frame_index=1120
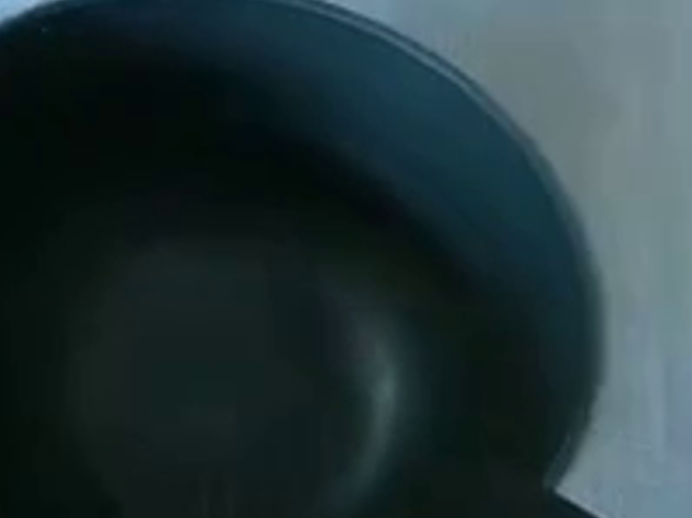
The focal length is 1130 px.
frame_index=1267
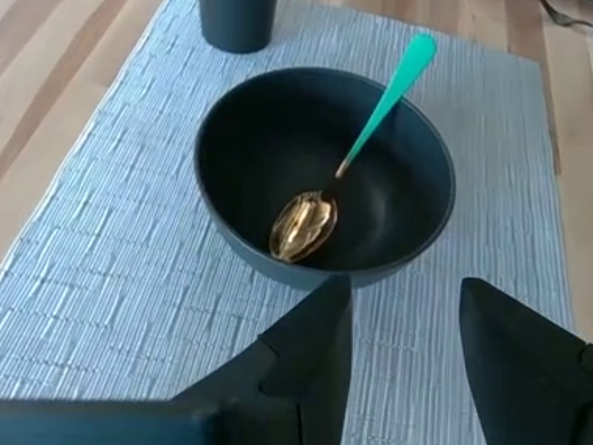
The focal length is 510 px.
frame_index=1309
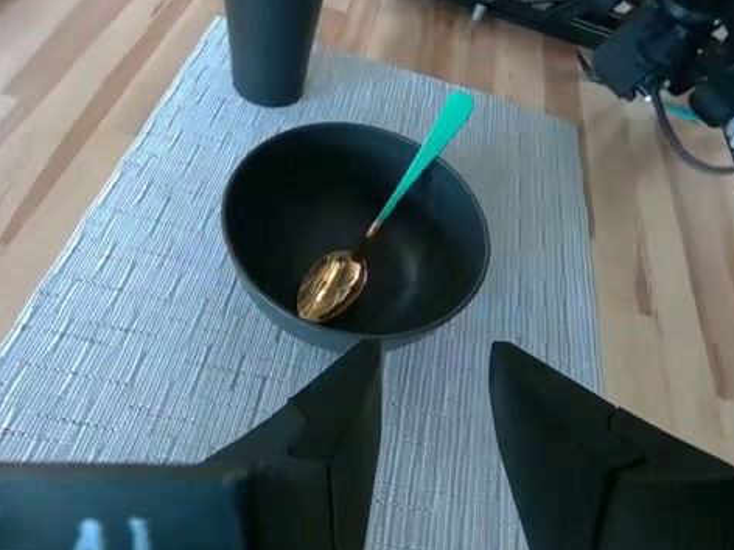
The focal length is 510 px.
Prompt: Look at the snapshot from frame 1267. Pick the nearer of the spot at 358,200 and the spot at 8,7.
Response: It looks like the spot at 358,200 is nearer.

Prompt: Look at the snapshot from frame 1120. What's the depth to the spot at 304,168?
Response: Estimated at 29.0 centimetres.

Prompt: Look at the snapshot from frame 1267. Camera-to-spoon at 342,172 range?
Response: I'd estimate 35.3 centimetres.

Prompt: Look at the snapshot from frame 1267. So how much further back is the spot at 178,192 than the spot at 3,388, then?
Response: Around 7.4 centimetres, I think.

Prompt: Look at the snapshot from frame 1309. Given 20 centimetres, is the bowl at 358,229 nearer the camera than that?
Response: no

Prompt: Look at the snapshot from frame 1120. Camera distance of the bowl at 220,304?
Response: The camera is 29.1 centimetres from the bowl at 220,304.

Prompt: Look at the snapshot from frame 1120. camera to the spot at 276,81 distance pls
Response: I'd estimate 27.9 centimetres.

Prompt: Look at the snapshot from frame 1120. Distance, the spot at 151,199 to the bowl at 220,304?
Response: Best guess: 3.2 centimetres.

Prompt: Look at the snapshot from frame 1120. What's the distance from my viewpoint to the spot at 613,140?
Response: I'd say 38.2 centimetres.

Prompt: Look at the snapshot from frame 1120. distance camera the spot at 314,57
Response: Close to 27.5 centimetres.

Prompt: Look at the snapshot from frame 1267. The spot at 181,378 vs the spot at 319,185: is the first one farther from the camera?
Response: no

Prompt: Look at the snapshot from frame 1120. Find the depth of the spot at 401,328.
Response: It's 28.6 centimetres away.

